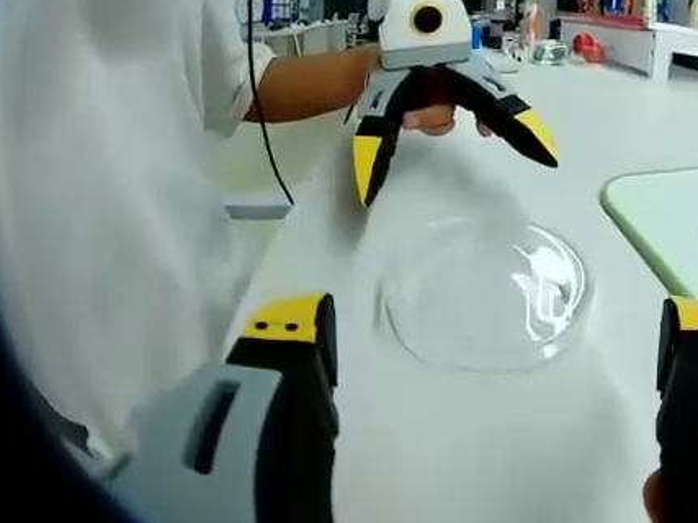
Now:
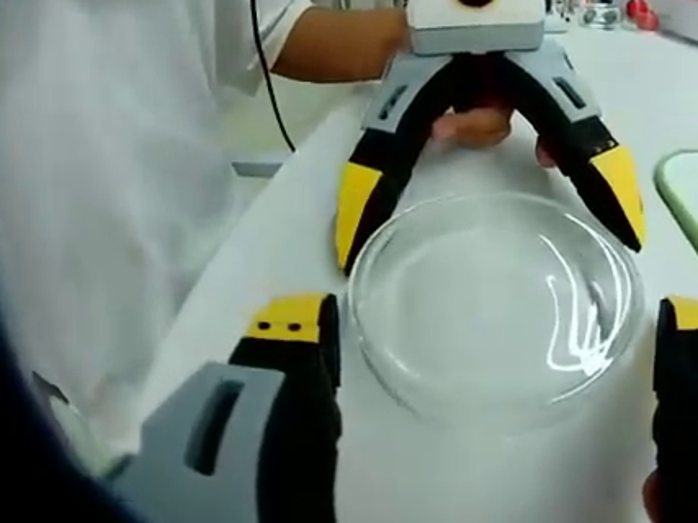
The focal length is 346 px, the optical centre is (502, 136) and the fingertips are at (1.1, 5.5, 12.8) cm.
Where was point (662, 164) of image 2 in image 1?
[606, 186]
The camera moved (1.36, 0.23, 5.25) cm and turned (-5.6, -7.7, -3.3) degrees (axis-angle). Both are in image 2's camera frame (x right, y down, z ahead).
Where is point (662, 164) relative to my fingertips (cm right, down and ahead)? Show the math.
In image 1: (606, 186)
Lens distortion: small
Without the rotation = (606, 186) rotated by (5.6, 7.7, 3.3) degrees = (655, 161)
Disparity in x = 655 - 662 = -7 px, too small to triangulate
Depth ≈ 22.4 cm
Right of the camera ≈ 11.3 cm
Down from the camera ≈ 2.0 cm
From the fingertips = (right, down, depth) - fingertips = (11.3, 2.0, 22.4) - (1.1, 5.5, 12.8) = (10.2, -3.5, 9.6) cm
Between the fingers? no
